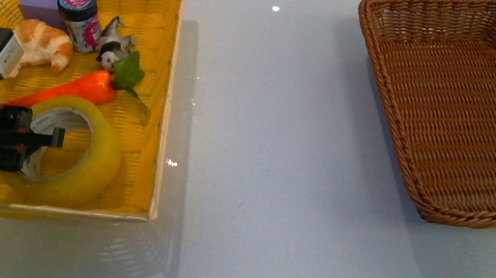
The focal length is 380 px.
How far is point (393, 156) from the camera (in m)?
0.388
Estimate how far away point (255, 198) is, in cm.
43.3
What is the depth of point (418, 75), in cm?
53.1
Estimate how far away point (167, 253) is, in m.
0.392
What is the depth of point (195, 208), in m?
0.428
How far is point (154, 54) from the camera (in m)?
0.555
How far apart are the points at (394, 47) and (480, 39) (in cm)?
14.1
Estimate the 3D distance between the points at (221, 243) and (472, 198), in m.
0.280
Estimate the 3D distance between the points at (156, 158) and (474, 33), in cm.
51.6
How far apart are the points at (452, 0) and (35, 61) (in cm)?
61.1
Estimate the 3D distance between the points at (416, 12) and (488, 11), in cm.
11.0
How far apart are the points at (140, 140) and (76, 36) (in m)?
0.202
